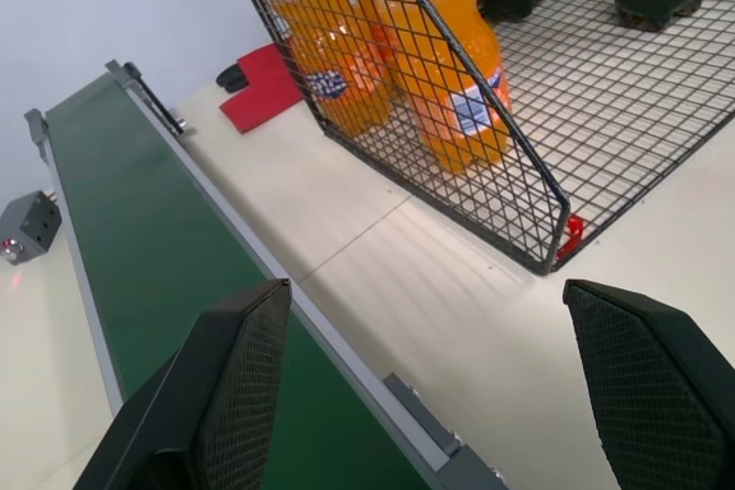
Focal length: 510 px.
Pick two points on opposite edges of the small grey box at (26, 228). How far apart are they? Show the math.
Real size ≈ 7.7 cm
Opposite edges: (6, 259), (47, 198)
Size in pixels = √((47 − 6)² + (259 − 198)²) = 73 px
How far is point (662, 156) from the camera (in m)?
0.29
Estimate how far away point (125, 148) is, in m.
0.37
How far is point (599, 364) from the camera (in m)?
0.09
